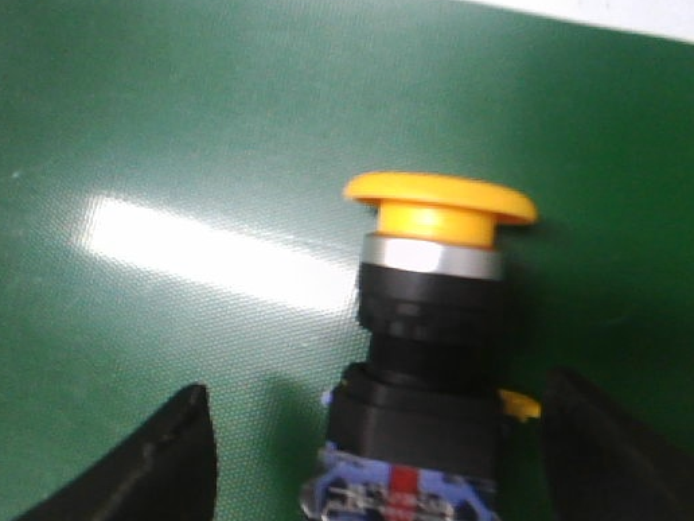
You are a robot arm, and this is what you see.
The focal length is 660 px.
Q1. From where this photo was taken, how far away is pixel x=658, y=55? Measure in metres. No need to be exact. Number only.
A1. 0.14

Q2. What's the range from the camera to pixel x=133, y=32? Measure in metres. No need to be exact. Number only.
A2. 0.16

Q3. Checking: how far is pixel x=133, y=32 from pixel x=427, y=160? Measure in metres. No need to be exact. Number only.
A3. 0.08

